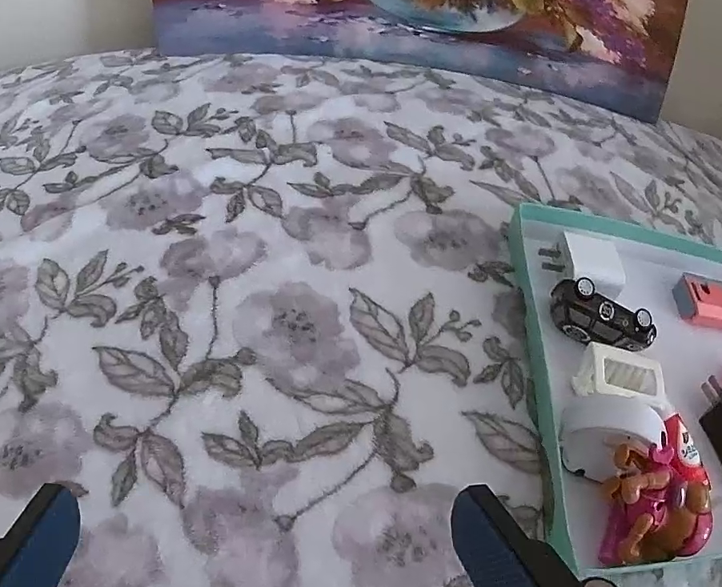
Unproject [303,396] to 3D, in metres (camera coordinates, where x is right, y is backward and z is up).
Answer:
(-0.029, -0.251, -0.054)

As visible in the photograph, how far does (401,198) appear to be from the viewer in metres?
0.35

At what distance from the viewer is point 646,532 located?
0.20 m

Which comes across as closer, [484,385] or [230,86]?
[484,385]

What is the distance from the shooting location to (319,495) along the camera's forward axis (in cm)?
22.1

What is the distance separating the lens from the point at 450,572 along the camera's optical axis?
0.668 ft

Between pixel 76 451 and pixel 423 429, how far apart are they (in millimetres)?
183

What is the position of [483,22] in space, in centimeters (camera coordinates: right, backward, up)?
(14.1, -45.6, 28.6)

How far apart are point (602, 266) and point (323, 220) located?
0.622ft

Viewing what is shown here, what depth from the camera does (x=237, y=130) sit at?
1.280 feet

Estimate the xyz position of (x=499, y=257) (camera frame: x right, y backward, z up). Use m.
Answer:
(0.096, -0.329, 0.026)

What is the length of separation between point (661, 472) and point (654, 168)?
36.5 centimetres

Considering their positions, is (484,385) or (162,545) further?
(484,385)

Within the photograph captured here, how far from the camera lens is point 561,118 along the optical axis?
1.522ft

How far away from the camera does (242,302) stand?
11.19 inches

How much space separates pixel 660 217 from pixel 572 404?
25.8 cm

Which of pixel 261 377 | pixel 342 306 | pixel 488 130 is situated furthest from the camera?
pixel 488 130

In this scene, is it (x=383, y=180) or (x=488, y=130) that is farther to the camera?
(x=488, y=130)

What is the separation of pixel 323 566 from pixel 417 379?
11.1cm

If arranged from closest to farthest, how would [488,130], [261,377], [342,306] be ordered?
[261,377]
[342,306]
[488,130]

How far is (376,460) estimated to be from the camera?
23.5cm

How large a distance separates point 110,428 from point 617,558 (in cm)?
27.8

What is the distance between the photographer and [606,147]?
1.457 feet
